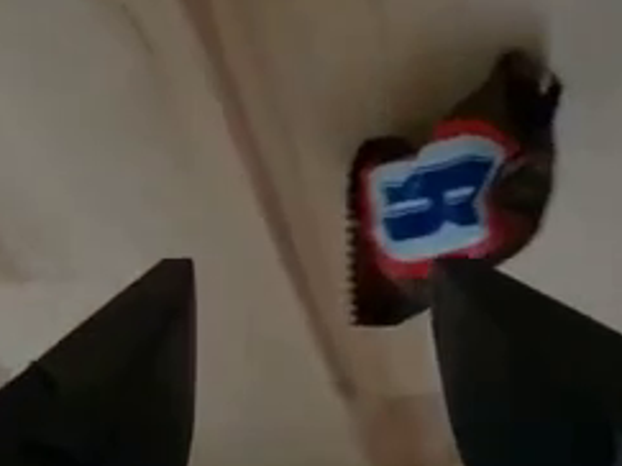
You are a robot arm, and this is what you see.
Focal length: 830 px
So how far away from us is pixel column 538, row 3 in this picture? Answer in a sentence. It's about 5.2 inches away.
So how far away from us is pixel column 239, row 390 in this picture? Answer in a sentence. It's about 9.1 inches away.
So how far away from us is the mini bar seen at column 441, row 206 in this picture? Answer in a sentence. It's about 5.3 inches away.
